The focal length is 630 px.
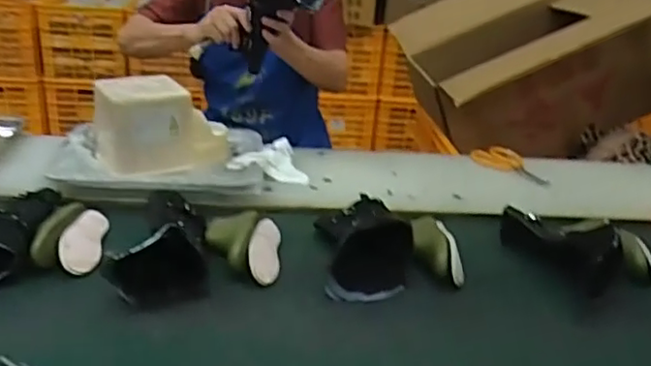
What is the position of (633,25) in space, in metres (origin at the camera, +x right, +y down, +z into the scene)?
(0.743, -0.380, 1.529)

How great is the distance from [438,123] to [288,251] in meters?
0.83

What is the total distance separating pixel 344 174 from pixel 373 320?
0.45m

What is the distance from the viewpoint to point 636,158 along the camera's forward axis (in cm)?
155.8

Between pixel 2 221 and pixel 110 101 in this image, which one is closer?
pixel 2 221

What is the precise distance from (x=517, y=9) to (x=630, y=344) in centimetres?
132.1

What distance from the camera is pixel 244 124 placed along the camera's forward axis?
1.58 metres

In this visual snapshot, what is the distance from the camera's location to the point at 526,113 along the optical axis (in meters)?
1.69

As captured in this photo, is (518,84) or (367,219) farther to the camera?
(518,84)

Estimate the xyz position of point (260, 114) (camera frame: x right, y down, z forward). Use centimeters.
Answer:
(-16.3, -17.0, 157.7)

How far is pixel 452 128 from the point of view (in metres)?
1.72

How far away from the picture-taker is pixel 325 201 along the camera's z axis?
45.43 inches

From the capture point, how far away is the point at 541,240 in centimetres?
110.3

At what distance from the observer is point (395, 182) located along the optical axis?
1262 millimetres

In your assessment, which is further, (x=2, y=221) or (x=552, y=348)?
(x=2, y=221)

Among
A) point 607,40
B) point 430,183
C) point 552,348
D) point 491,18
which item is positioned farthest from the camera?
point 491,18

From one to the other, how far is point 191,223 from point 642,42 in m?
1.28

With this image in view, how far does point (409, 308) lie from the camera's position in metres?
0.95

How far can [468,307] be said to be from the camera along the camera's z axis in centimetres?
96.5

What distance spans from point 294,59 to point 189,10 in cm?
32.2

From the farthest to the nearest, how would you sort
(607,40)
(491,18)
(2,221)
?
(491,18)
(607,40)
(2,221)

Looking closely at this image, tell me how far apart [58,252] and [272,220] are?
0.36m

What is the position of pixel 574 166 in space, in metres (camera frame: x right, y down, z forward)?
(0.547, -0.037, 1.389)
